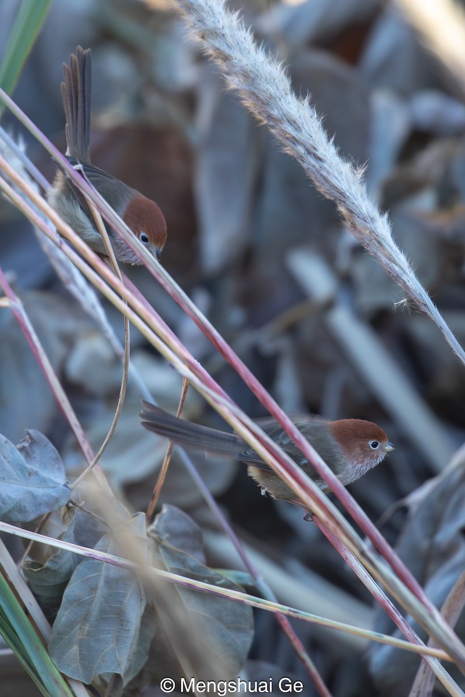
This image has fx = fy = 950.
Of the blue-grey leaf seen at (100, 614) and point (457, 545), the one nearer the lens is the blue-grey leaf seen at (100, 614).
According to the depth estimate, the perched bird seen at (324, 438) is 44.8 cm from the camera.
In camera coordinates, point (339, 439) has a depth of 44.1 cm.
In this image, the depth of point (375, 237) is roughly 40.4 cm.
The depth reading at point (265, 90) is 39.4 cm.
